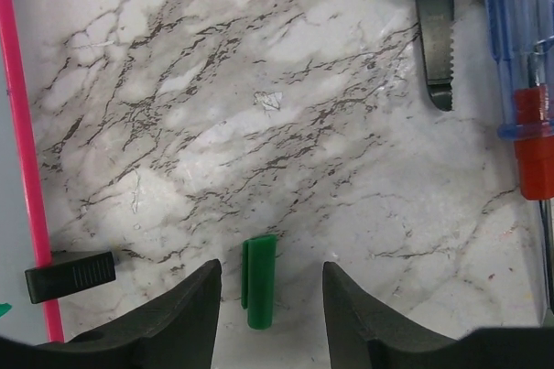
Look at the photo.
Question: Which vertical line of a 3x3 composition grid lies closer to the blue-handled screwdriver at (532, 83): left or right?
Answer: Right.

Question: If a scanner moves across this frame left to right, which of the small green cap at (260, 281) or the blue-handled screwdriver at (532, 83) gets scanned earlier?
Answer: The small green cap.

